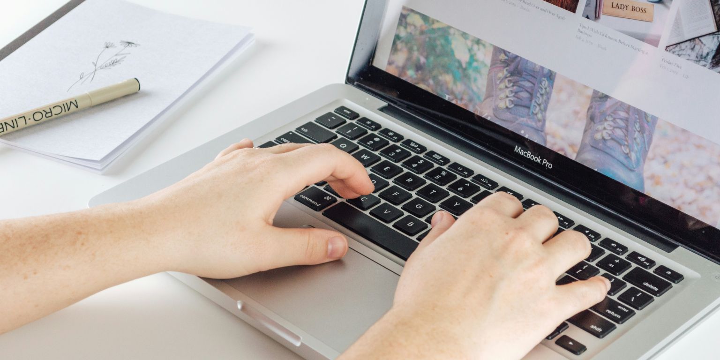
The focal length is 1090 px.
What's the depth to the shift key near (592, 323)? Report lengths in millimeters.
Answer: From where the picture was taken, the shift key near (592, 323) is about 648 millimeters away.
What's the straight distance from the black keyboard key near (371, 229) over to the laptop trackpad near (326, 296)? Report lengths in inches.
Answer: The distance separating the black keyboard key near (371, 229) and the laptop trackpad near (326, 296) is roughly 2.9 inches.
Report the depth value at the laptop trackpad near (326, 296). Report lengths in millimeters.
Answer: Measured from the camera, the laptop trackpad near (326, 296) is 661 millimeters away.
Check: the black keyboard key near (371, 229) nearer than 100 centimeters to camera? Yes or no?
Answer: yes
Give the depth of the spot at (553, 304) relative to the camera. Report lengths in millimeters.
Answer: Relative to the camera, the spot at (553, 304) sits at a depth of 632 millimeters.
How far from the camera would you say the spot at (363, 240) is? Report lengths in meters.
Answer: In camera coordinates, the spot at (363, 240) has a depth of 0.714 meters.
